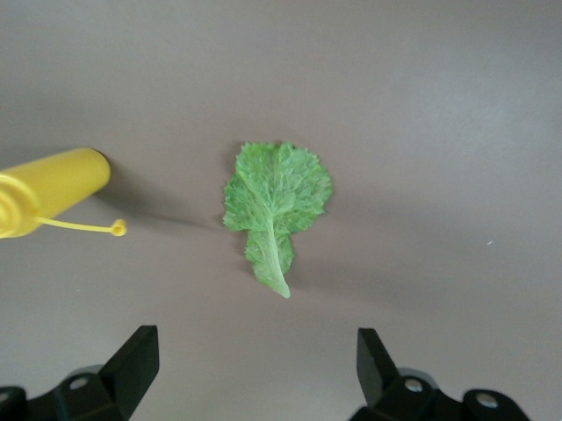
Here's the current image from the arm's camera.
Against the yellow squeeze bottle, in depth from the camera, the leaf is farther.
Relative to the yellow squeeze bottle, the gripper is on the right.
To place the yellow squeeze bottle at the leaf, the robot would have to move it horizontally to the right in the image.
